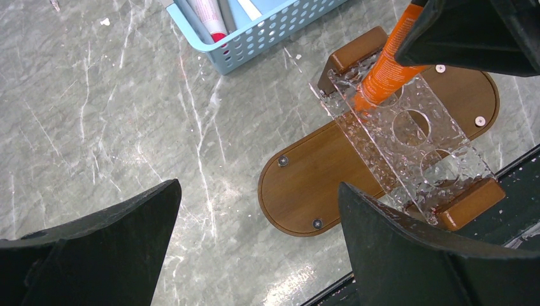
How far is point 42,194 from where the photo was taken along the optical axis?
13.04 inches

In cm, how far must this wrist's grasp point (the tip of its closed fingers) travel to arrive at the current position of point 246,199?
18.6

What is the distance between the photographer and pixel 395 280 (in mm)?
82

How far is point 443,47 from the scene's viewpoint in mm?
158

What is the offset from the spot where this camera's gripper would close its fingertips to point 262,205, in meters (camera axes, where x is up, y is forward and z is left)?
(-0.038, 0.152, 0.002)

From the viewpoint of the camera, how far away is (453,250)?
0.198 feet

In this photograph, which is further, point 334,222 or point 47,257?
point 334,222

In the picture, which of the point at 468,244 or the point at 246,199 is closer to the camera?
the point at 468,244

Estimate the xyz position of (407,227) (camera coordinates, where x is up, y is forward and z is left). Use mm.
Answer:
(-23, 86, -43)

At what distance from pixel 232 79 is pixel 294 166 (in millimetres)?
138

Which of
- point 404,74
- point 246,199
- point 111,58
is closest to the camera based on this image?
point 404,74

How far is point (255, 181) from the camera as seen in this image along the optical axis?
1.092 feet

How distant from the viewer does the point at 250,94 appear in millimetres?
348

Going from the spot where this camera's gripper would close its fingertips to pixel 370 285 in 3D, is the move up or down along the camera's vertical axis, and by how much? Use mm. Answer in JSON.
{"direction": "down", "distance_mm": 31}

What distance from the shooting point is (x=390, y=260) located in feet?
0.279

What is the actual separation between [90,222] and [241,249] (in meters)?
0.253

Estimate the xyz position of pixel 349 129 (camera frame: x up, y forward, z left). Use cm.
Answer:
(2.8, 31.0, -9.1)

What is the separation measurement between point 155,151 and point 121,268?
0.877 ft

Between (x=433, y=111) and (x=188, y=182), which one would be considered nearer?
(x=433, y=111)

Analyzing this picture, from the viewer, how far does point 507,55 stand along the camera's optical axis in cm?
14.0

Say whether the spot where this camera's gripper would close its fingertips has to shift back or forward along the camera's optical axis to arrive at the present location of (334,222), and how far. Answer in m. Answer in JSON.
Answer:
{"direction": "forward", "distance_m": 0.148}

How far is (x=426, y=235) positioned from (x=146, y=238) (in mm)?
99

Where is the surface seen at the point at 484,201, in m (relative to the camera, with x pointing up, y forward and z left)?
(-0.040, 0.233, -0.184)

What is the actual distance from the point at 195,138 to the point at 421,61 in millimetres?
254

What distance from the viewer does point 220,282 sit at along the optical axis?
31.8 centimetres

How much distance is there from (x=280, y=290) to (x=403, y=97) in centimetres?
24.7

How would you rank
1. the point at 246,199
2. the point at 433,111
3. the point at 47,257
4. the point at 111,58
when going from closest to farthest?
the point at 47,257, the point at 433,111, the point at 246,199, the point at 111,58
